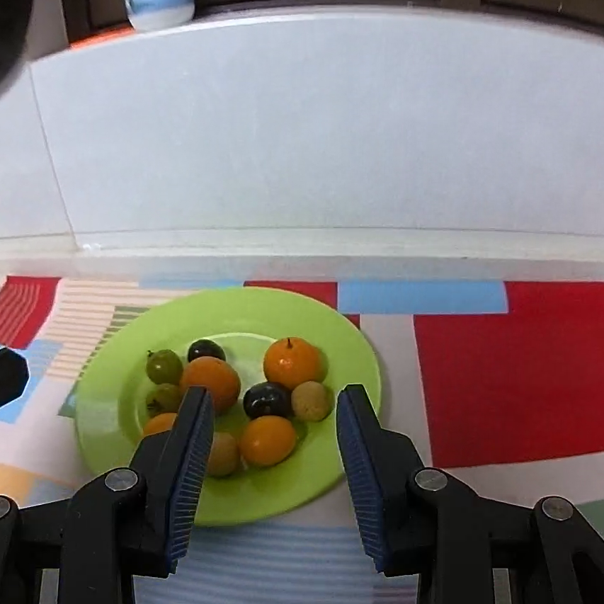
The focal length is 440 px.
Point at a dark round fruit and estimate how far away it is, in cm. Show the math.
Pixel: (266, 399)
Endpoints: (243, 401), (290, 399)
Size in the image = √((290 - 243)² + (401 - 399)²) = 47 px
Physical size ≈ 3.1 cm
Depth = focal length × physical size / size in the image = 440 × 3.1 / 47 = 29.0 cm
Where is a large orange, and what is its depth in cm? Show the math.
Pixel: (211, 373)
Endpoints: (185, 366), (237, 397)
Size in the image = √((237 - 185)² + (397 - 366)²) = 61 px
Physical size ≈ 4.1 cm
Depth = focal length × physical size / size in the image = 440 × 4.1 / 61 = 29.6 cm
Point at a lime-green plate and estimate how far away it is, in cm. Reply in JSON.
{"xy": [238, 318], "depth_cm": 36.7}
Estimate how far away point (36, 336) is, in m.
0.384
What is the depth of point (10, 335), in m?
0.386
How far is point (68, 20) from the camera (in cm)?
35.6
